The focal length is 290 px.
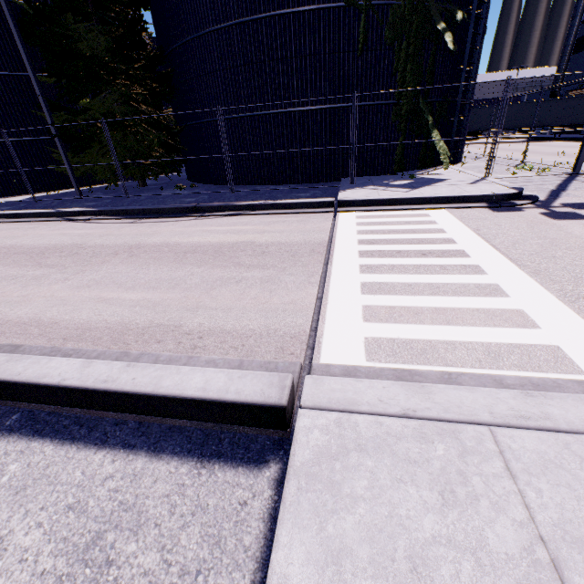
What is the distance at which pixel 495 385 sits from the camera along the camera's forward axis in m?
2.43

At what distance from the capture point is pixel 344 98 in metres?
11.9

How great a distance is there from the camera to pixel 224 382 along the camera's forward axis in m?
2.38

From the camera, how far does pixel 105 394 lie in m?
2.46

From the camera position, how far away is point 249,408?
87.5 inches

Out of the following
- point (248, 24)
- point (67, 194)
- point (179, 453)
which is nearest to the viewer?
point (179, 453)

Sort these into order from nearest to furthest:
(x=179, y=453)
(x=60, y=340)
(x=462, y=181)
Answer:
(x=179, y=453) → (x=60, y=340) → (x=462, y=181)

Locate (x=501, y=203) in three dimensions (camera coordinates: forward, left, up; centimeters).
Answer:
(783, -561, 236)

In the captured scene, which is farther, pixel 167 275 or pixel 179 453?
pixel 167 275

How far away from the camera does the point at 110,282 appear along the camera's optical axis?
16.8 feet

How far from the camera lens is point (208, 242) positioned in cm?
684

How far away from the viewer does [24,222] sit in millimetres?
10602

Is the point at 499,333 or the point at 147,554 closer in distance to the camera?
the point at 147,554

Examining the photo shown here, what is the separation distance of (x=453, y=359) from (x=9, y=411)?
442 cm

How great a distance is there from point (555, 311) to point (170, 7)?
17.9 meters

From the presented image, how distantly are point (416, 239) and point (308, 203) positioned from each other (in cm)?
395

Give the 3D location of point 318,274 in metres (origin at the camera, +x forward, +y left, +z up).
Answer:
(4.82, -0.44, 0.29)

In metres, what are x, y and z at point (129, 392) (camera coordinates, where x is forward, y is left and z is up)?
(2.39, 1.33, -0.82)

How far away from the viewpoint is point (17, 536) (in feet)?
6.37

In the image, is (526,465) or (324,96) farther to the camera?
(324,96)

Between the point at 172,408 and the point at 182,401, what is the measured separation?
145 millimetres

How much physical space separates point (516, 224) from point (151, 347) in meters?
7.55

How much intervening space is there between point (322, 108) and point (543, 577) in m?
14.0
